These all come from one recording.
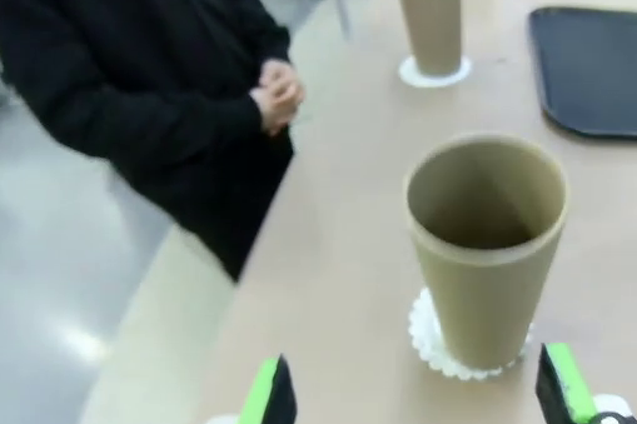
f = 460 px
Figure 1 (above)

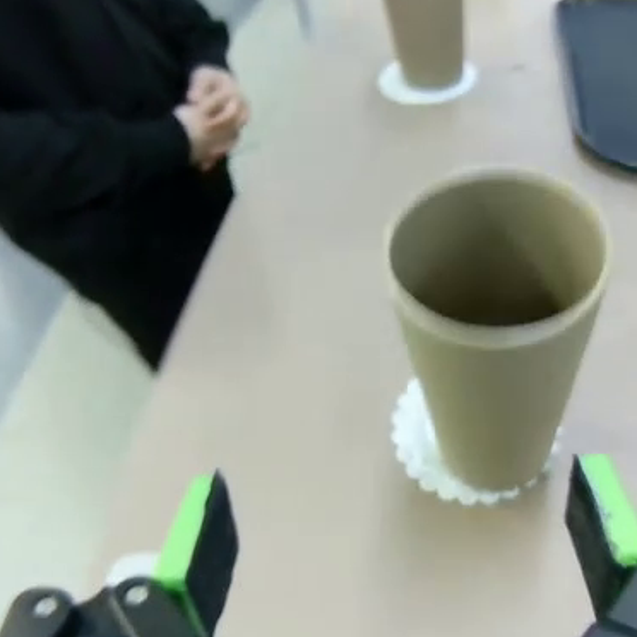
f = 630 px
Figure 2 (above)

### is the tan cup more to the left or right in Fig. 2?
Right.

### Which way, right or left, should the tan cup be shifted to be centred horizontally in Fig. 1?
Left.

